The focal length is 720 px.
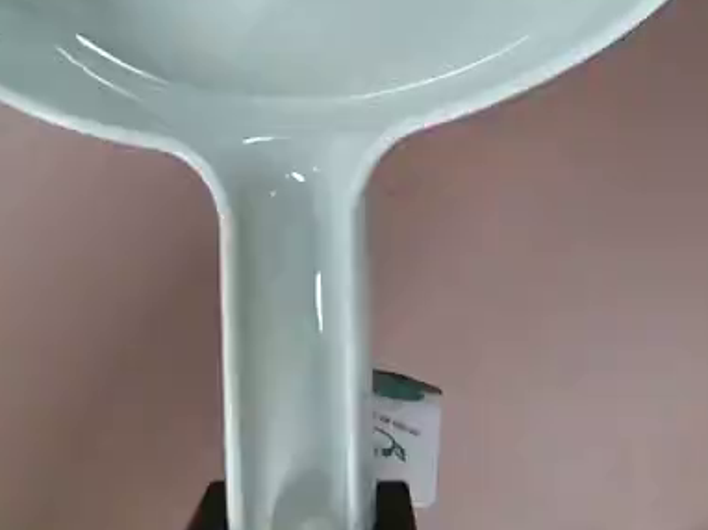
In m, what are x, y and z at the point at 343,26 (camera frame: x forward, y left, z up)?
(0.192, 0.003, 0.064)

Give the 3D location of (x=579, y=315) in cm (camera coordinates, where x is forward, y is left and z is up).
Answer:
(42.2, -13.2, -3.0)

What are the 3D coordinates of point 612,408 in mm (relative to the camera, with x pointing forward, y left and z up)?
(433, -156, -87)

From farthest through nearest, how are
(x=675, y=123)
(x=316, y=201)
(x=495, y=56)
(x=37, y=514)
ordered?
1. (x=37, y=514)
2. (x=675, y=123)
3. (x=495, y=56)
4. (x=316, y=201)

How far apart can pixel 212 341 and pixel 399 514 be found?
1.090ft

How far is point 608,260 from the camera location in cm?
41.3

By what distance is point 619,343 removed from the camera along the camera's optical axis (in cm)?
42.3

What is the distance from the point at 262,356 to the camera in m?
0.14

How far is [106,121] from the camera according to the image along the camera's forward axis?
0.505ft

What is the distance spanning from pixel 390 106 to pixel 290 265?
54mm

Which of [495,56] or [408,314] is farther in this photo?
[408,314]

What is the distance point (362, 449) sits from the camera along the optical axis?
0.458ft

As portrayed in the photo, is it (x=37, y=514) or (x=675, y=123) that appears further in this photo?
(x=37, y=514)

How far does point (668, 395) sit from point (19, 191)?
0.41m

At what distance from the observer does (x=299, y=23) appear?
0.632 ft

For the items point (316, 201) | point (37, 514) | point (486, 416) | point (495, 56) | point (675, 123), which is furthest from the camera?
point (37, 514)

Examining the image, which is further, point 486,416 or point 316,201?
point 486,416

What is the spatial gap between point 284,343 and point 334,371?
0.44 inches

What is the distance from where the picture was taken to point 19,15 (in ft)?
0.60

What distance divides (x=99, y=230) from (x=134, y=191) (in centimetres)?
3.4

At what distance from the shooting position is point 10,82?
0.16 metres

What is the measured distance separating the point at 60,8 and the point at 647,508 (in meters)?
0.42

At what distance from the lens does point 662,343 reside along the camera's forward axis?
0.42m
